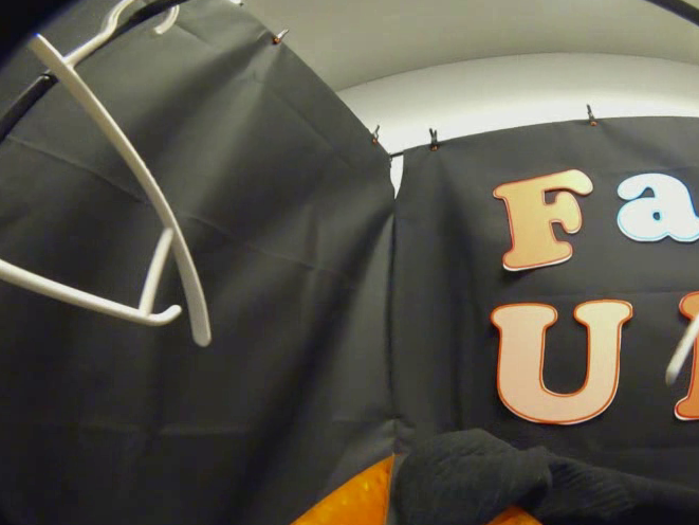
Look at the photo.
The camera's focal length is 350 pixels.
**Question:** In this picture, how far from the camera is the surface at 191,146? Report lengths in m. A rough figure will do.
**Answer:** 0.54 m

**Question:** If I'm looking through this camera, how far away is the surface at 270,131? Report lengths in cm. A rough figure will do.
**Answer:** 71 cm

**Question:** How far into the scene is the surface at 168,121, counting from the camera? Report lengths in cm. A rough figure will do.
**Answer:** 50 cm

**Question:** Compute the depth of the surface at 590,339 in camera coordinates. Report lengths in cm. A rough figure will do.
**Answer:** 57 cm

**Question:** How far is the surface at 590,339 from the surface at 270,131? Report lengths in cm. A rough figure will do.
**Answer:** 88 cm

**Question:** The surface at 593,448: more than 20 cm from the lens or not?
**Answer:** yes

